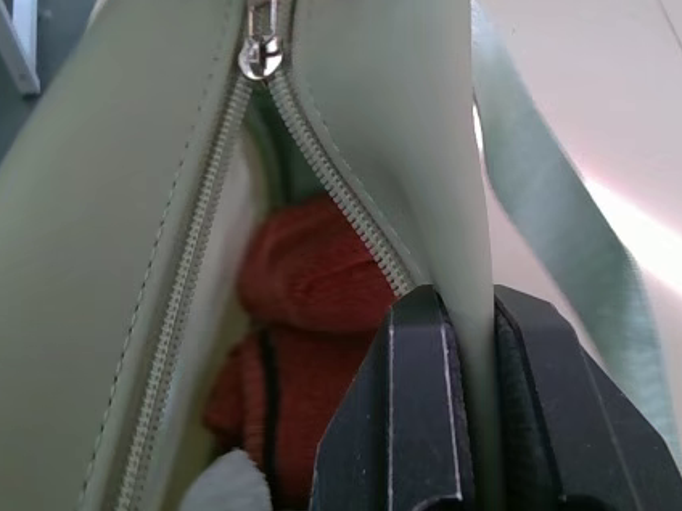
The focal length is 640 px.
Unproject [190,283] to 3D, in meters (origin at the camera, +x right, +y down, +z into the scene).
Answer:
(-0.023, 0.004, 0.102)

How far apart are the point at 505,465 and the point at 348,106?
0.065 meters

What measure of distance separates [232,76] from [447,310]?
67 mm

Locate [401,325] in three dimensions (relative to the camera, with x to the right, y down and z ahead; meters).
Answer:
(0.007, 0.008, 0.074)

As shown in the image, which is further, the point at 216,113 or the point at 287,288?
the point at 287,288

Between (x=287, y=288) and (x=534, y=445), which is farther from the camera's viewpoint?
(x=287, y=288)

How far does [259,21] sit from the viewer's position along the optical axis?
0.123 meters

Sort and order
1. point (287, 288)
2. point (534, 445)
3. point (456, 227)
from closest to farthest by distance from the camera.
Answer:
point (534, 445) → point (456, 227) → point (287, 288)

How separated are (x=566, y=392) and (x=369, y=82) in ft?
0.216

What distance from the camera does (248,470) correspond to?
187 mm

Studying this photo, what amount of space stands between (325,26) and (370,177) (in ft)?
0.116

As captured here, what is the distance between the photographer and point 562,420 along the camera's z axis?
6.0 centimetres

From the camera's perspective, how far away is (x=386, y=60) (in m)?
0.111

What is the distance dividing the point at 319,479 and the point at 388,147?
0.057 m

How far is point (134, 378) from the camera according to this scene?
9.1 centimetres

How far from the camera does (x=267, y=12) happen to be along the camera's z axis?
0.405ft

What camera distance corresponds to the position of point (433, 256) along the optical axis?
0.291ft

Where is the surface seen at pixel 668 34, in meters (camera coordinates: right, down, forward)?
(0.236, -0.160, 0.441)

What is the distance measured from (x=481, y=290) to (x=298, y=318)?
0.409ft

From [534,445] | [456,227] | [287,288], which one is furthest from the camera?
[287,288]

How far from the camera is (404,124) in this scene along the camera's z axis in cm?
10.3

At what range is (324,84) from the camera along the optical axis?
0.363ft

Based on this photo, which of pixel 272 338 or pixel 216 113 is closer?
pixel 216 113
